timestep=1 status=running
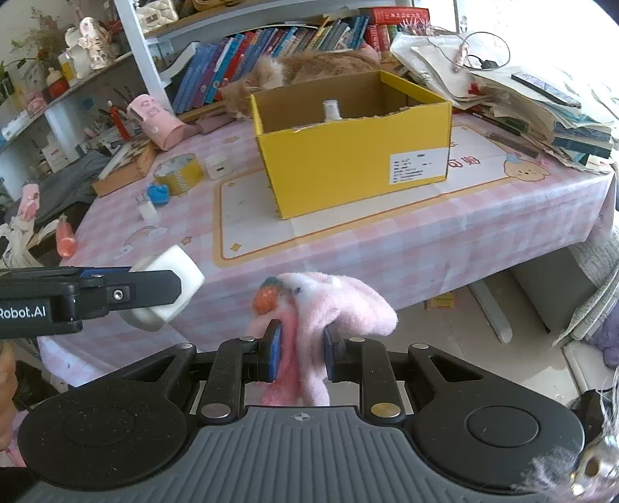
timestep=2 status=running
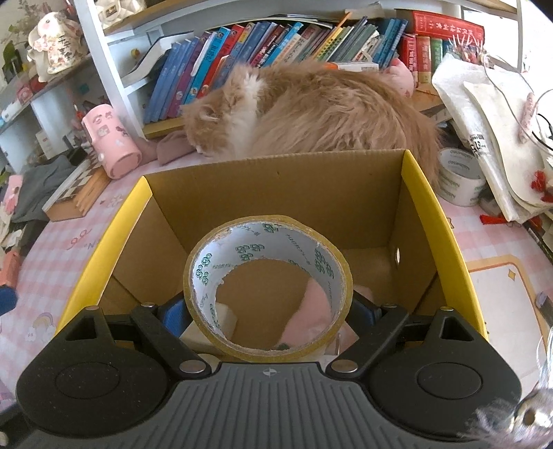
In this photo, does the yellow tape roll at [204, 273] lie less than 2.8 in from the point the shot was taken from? no
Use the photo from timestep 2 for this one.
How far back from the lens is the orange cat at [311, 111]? 10.7 in
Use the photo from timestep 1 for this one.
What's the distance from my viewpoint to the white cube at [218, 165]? 18.2 in
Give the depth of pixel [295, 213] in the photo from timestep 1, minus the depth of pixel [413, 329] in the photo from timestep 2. 11.1 in
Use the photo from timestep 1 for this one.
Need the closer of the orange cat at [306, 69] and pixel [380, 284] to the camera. pixel [380, 284]
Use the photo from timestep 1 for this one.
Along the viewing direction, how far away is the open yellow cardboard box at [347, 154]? 12.1 in
